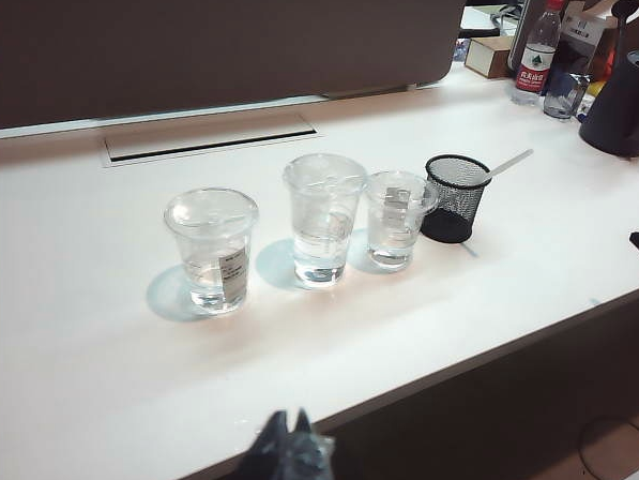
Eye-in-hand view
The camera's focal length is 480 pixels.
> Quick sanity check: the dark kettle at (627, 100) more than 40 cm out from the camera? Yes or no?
yes
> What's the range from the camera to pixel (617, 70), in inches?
about 36.2 in
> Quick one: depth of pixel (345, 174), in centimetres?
about 54.7 cm
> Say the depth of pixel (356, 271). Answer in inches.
about 25.2 in
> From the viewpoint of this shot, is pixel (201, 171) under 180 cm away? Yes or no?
yes
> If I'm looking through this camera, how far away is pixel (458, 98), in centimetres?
about 115.8 cm
